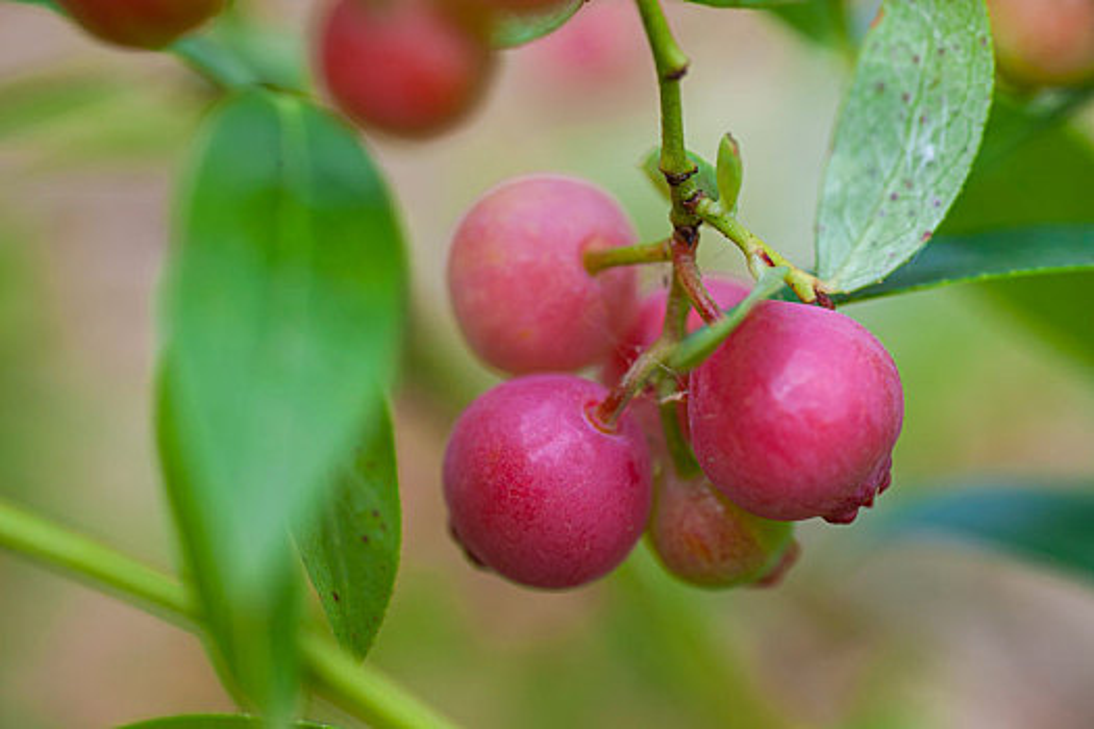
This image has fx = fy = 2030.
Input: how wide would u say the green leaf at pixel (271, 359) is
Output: ~0.4 inches
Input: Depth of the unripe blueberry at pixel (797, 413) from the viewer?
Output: ~4.2 inches
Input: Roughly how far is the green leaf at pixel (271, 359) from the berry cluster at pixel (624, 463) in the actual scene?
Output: ~1.1 inches
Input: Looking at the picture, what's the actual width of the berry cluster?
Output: ~1.0 inches
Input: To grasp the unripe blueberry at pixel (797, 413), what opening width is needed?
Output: ~0.5 inches
